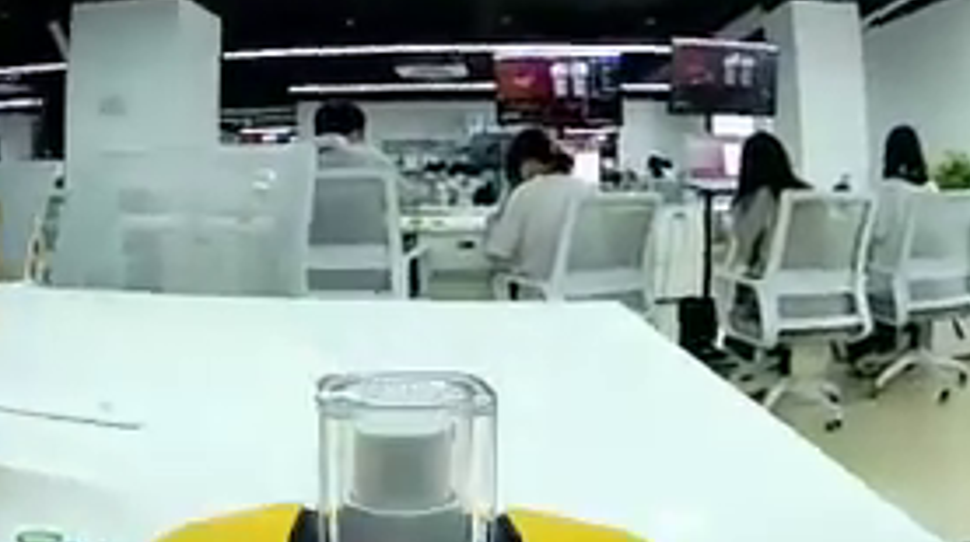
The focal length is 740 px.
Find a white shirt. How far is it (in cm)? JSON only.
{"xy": [523, 236], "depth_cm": 271.6}
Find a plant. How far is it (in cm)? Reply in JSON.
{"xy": [961, 169], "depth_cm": 317.9}
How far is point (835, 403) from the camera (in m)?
2.524
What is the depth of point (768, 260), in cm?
239.3
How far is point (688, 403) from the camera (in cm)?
51.9
